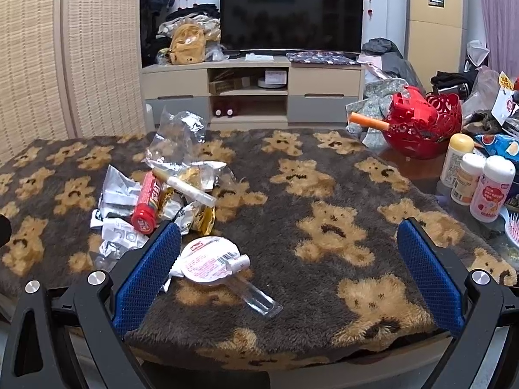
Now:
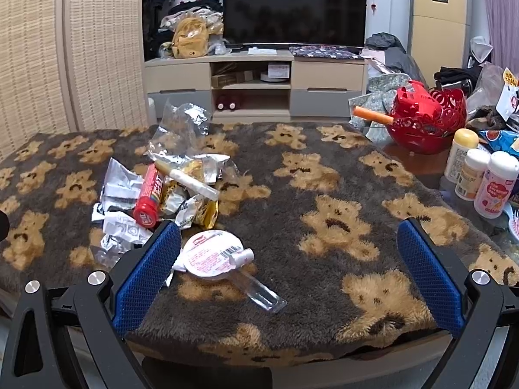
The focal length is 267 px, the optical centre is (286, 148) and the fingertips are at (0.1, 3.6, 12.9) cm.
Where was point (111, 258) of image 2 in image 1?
[110, 263]
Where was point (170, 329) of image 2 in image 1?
[168, 333]
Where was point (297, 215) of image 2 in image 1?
[293, 221]
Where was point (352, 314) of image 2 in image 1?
[347, 318]
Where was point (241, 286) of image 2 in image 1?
[238, 291]
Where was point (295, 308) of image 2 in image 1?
[291, 312]
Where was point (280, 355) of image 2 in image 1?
[276, 359]
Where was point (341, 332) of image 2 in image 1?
[336, 336]
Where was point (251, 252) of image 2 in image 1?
[247, 258]
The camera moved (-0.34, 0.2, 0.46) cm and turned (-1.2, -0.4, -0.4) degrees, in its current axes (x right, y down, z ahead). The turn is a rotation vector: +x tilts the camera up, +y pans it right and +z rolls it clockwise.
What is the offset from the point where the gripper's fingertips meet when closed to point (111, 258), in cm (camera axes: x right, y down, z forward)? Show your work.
Match in image 1: (110, 263)
Lens distortion: too large to triangulate
Depth by eye ≈ 23.9 cm
Right of the camera ≈ -20.1 cm
Down from the camera ≈ 12.7 cm
From the fingertips = (right, down, depth) - fingertips = (-20.1, 12.7, 23.9) - (0.1, 3.6, 12.9) = (-20.2, 9.1, 11.0) cm
Is that point where the fingertips would close? no
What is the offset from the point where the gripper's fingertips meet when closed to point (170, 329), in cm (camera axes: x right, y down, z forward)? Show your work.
Match in image 1: (168, 333)
Lens distortion: too large to triangulate
Depth by eye ≈ 19.7 cm
Right of the camera ≈ -11.4 cm
Down from the camera ≈ 17.6 cm
From the fingertips = (right, down, depth) - fingertips = (-11.4, 17.6, 19.7) - (0.1, 3.6, 12.9) = (-11.5, 14.0, 6.8) cm
Is that point where the fingertips would close? no
